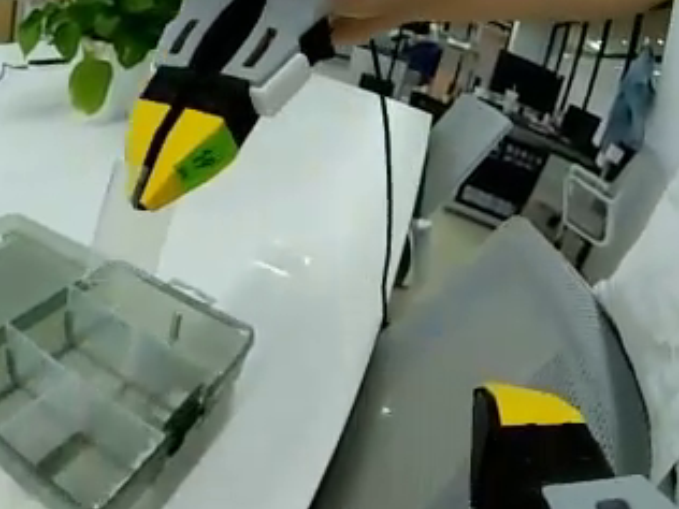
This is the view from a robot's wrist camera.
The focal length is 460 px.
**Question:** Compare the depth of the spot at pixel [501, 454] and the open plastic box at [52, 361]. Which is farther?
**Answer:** The open plastic box at [52, 361]

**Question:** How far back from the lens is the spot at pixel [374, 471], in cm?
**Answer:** Approx. 26.7 cm

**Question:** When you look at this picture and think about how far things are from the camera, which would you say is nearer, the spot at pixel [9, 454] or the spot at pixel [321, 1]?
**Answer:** The spot at pixel [9, 454]

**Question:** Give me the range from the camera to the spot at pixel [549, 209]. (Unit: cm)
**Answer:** Approx. 272.0 cm

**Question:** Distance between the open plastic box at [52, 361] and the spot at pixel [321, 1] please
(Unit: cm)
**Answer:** Approx. 22.8 cm

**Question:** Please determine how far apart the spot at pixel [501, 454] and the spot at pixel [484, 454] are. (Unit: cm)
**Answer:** Approx. 0.9 cm

